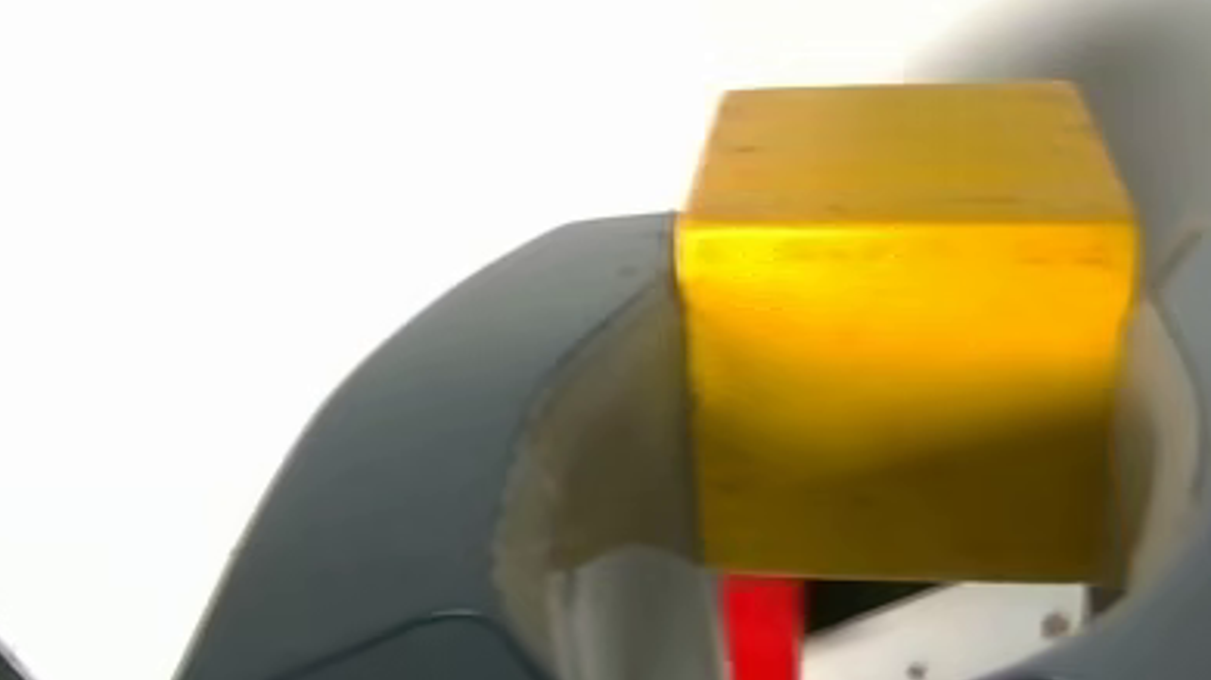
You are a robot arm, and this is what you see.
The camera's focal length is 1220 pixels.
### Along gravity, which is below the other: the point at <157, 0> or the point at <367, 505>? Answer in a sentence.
It's the point at <157, 0>.

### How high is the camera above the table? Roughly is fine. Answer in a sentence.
It's 264 millimeters up.

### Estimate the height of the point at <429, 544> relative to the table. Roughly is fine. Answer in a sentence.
Its height is 199 millimeters.

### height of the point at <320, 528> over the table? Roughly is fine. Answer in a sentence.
It's 198 millimeters up.

